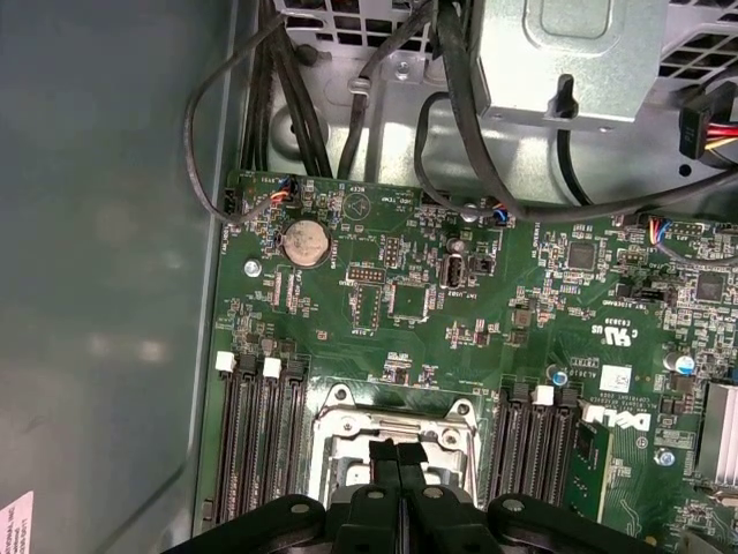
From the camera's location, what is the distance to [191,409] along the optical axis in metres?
0.205

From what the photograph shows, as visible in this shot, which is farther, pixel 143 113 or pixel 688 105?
pixel 688 105

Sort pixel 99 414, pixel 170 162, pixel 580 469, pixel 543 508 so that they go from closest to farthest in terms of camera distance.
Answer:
pixel 543 508 < pixel 99 414 < pixel 170 162 < pixel 580 469

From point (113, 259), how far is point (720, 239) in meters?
0.241

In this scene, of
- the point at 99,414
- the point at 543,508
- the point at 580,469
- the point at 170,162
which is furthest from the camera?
the point at 580,469

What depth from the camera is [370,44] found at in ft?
0.674

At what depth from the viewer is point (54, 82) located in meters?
0.103

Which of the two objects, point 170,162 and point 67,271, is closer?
point 67,271

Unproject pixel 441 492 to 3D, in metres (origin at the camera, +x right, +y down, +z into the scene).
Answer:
(0.017, 0.051, 0.110)

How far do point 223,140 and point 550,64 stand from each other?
14.0 cm

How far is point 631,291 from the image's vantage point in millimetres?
201

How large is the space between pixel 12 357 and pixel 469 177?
186mm

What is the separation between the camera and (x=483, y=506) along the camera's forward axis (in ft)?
0.680

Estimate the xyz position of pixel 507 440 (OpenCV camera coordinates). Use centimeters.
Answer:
(6.2, 7.1, 20.4)

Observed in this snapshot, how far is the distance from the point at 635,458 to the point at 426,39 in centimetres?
20.9

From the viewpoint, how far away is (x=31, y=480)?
0.359ft

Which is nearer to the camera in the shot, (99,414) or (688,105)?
(99,414)

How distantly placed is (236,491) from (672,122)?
26.8cm

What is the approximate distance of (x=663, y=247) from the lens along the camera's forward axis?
18.5cm

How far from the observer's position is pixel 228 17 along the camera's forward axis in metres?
0.195

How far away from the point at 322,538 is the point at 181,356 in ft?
0.379

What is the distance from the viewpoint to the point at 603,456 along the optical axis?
0.174 metres

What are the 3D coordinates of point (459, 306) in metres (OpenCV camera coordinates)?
(0.041, 0.010, 0.206)
